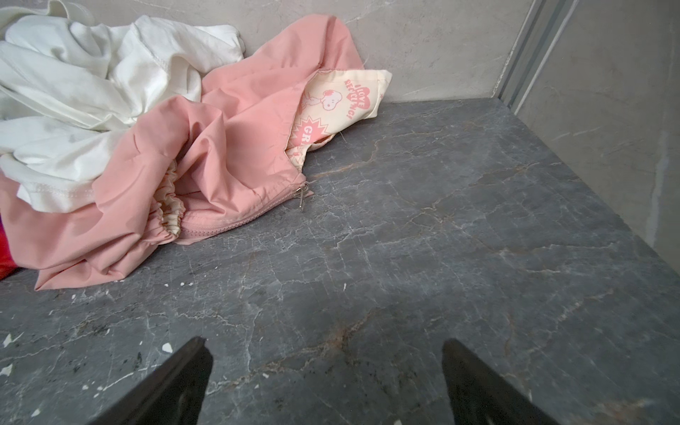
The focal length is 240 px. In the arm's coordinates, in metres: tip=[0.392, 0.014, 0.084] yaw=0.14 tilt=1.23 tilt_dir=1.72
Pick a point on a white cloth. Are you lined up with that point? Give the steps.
White cloth: pixel (86, 74)
Going straight down, the gripper lands at: (330, 387)
Offset right in the image ≈ -0.209 m
Offset up in the image ≈ 0.202 m
Image right, in the arm's axes = (cos(yaw), sin(yaw)) = (cos(0.14), sin(0.14)) = (0.990, 0.140)
Image up, in the arm's axes = (-sin(yaw), cos(yaw)) = (-0.140, 0.990)
Move = offset right × image right + offset up × image up = -0.209 × (0.990, 0.140) + 0.202 × (-0.140, 0.990) = (-0.235, 0.171) m
Target = tip + move = (0.392, 0.014) + (-0.235, 0.171) = (0.157, 0.185) m
Length of the move = √((-0.235)² + 0.171²) = 0.291 m
Lined up (within 0.02 m)? 0.291 ≥ 0.02, so no
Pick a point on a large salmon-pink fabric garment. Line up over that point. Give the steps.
Large salmon-pink fabric garment: pixel (199, 170)
Going straight down, the gripper lands at: (330, 387)
Offset right in the image ≈ -0.111 m
Offset up in the image ≈ 0.143 m
Image right, in the arm's axes = (cos(yaw), sin(yaw)) = (cos(0.14), sin(0.14)) = (0.990, 0.140)
Image up, in the arm's axes = (-sin(yaw), cos(yaw)) = (-0.140, 0.990)
Move = offset right × image right + offset up × image up = -0.111 × (0.990, 0.140) + 0.143 × (-0.140, 0.990) = (-0.130, 0.126) m
Target = tip + move = (0.392, 0.014) + (-0.130, 0.126) = (0.262, 0.140) m
Length of the move = √((-0.130)² + 0.126²) = 0.181 m
Already lined up (within 0.02 m)? 0.181 ≥ 0.02, so no
